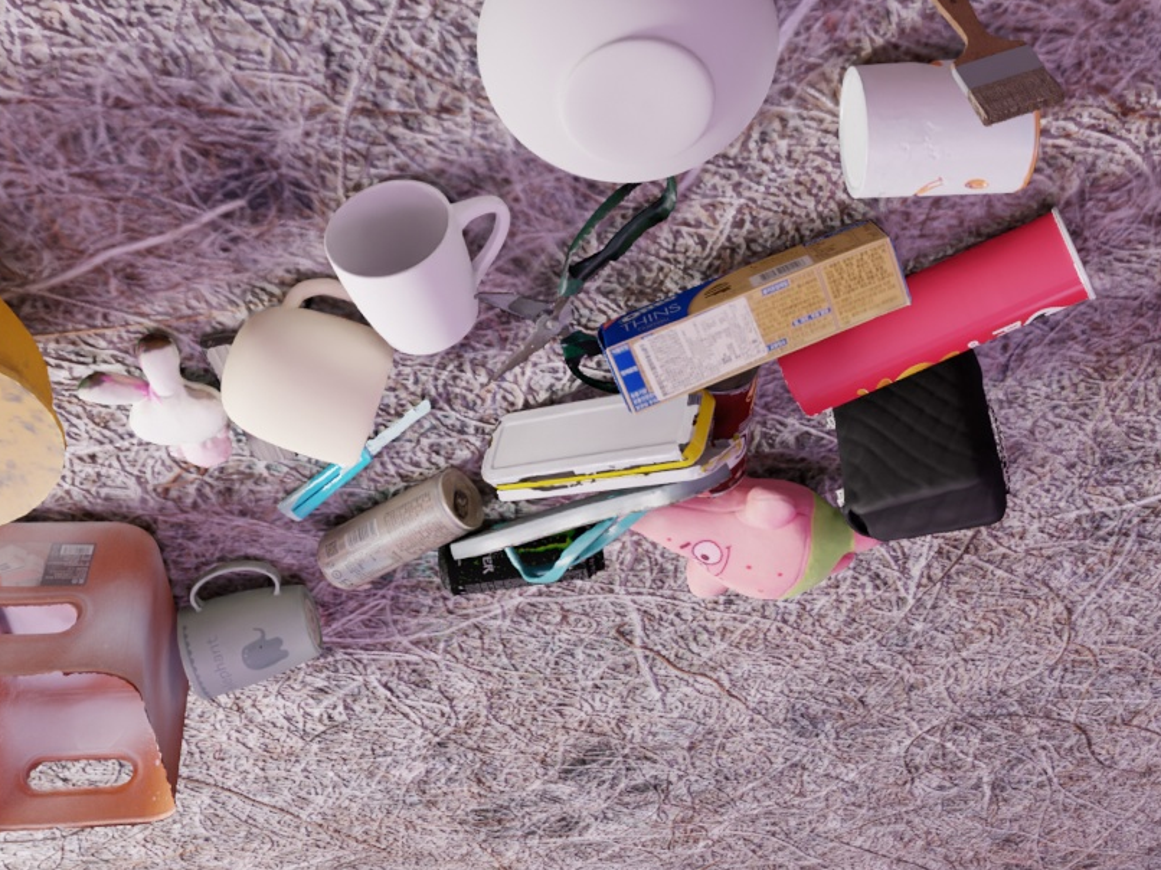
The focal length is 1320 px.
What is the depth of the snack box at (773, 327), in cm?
90.3
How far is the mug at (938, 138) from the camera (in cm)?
81.0
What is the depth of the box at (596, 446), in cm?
96.7
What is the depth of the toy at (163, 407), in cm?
94.3
